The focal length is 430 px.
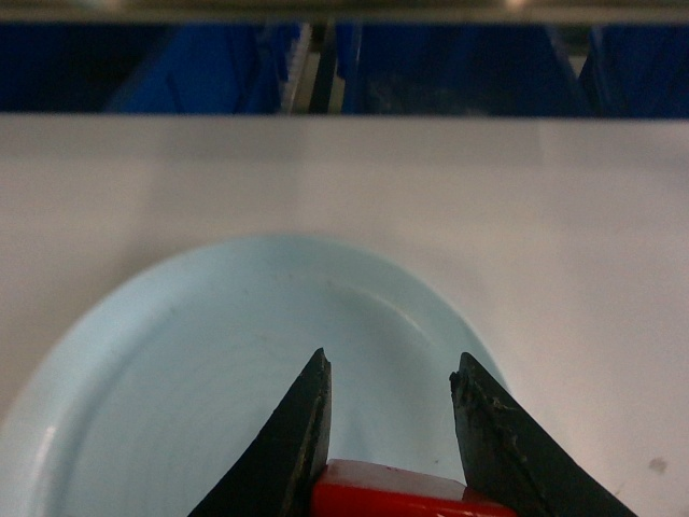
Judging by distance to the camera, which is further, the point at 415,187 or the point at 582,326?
the point at 415,187

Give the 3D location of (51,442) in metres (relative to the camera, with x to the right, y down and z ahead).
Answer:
(-0.114, 0.067, 0.164)

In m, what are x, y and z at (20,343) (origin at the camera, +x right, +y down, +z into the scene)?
(-0.149, 0.034, 0.195)

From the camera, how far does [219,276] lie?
195 mm

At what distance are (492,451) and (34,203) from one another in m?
0.26

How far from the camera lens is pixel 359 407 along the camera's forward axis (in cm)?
17.1

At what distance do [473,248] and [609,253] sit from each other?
2.58 inches

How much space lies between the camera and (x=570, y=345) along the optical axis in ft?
0.60

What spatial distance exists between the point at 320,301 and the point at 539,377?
0.318ft

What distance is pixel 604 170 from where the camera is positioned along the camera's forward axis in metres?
0.23

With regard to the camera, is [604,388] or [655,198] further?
[655,198]

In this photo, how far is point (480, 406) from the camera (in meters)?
0.08

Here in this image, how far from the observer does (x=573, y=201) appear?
0.22 metres

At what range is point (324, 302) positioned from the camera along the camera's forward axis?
193mm

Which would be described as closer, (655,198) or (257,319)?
(257,319)

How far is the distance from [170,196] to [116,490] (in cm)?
14.2

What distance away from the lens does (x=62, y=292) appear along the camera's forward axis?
0.680 feet

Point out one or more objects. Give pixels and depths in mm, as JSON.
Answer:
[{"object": "red block", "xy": [398, 493], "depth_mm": 67}, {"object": "light blue plate", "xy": [193, 377], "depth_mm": 180}]
